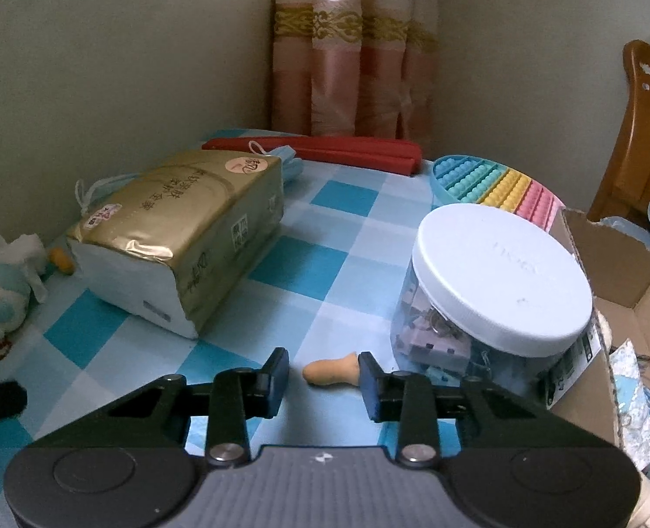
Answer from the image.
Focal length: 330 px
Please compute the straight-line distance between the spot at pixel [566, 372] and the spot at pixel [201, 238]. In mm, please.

198 mm.

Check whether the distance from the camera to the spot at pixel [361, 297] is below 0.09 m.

Nope.

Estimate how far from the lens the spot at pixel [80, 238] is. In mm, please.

146 mm.

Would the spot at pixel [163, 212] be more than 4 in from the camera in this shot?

Yep.

